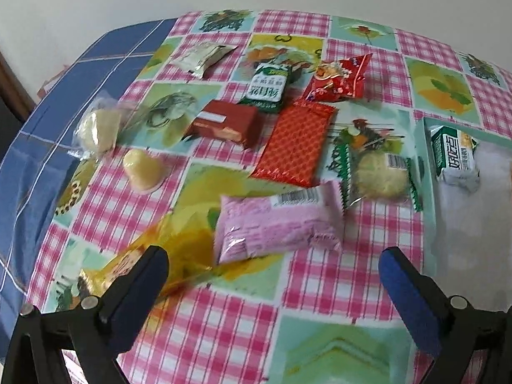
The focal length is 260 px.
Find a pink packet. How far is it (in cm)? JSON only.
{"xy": [302, 220], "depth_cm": 18.8}
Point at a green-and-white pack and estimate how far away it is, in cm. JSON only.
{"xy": [455, 146], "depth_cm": 22.2}
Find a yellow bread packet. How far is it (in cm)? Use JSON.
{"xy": [188, 248], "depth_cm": 21.6}
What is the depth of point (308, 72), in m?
0.326
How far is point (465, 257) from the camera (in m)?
0.188
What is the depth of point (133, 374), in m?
0.148
